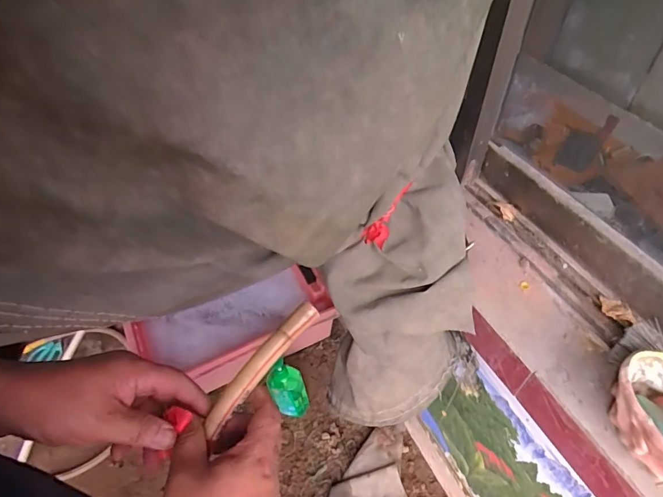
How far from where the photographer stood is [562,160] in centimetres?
102.1

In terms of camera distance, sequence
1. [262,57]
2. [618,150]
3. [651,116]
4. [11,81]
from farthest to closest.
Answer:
[651,116] → [618,150] → [262,57] → [11,81]

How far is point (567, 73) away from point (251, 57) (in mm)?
2015

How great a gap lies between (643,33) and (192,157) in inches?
83.56

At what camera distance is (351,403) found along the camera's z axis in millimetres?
665

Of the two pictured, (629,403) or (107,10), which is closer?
(107,10)

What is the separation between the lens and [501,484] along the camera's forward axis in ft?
2.61

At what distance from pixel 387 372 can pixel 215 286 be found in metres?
0.32

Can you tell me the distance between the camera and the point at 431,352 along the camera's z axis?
63.6 cm

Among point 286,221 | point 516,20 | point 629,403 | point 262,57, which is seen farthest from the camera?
point 516,20

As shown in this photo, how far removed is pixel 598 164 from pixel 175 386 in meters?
1.06

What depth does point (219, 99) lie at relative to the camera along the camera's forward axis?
21.4 cm

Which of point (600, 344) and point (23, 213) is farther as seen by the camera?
point (600, 344)

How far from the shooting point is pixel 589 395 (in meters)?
0.47

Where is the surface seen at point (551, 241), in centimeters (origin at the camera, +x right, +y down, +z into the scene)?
(30.5, -1.0, 57.2)

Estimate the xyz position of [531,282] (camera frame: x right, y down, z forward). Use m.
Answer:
(0.269, 0.045, 0.558)

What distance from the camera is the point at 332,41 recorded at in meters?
0.22

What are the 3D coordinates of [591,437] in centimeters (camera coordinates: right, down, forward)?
(27.5, 20.0, 43.6)

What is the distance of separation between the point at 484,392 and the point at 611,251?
1.123 feet

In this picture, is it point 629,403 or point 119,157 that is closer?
point 119,157

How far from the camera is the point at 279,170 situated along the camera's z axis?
0.25m

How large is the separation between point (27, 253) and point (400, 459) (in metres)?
1.18

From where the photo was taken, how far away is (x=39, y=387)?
333mm
